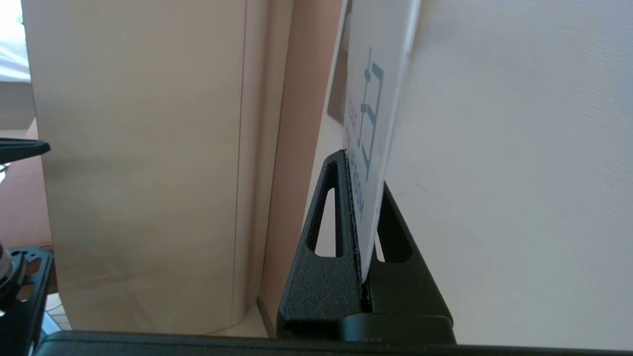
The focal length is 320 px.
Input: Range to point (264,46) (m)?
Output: about 0.643 m
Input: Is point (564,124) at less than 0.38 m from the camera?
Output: yes
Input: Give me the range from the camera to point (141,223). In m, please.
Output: about 0.702 m
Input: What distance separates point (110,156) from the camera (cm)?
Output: about 60.2 cm
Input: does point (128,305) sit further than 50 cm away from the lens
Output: yes
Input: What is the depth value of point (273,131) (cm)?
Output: about 79.5 cm
